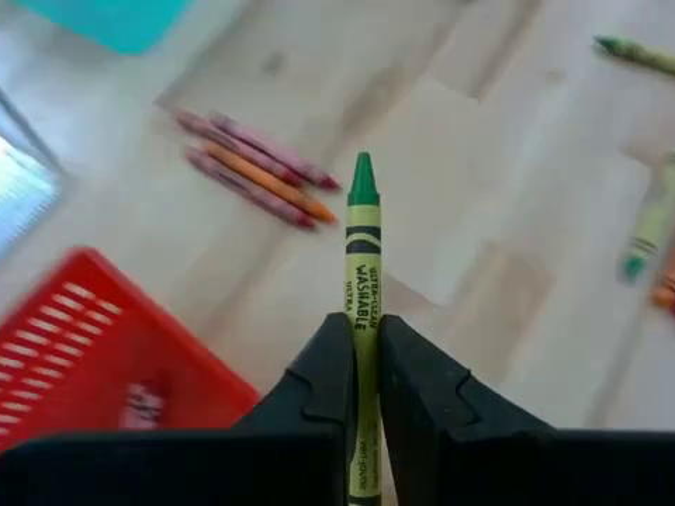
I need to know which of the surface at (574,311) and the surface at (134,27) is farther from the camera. It's the surface at (134,27).
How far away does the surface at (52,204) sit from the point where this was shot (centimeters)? Looks like 26.6 centimeters.
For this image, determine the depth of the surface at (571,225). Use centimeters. Roughly 26.3 centimeters.
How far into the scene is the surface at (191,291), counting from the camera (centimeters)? 25.0 centimeters or so.
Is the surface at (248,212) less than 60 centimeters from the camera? yes
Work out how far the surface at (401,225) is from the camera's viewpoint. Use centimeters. 26.3 centimeters, roughly.
